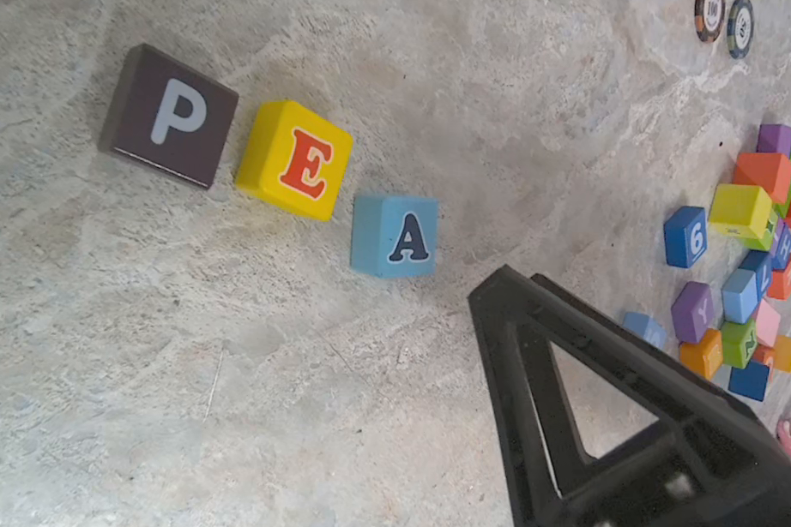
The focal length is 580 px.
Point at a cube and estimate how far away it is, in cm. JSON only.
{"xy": [393, 227], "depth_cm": 21.2}
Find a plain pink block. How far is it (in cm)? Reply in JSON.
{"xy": [764, 308], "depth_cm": 49.3}
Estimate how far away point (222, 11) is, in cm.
17.8
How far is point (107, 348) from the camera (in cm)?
17.0
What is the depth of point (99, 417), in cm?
17.2
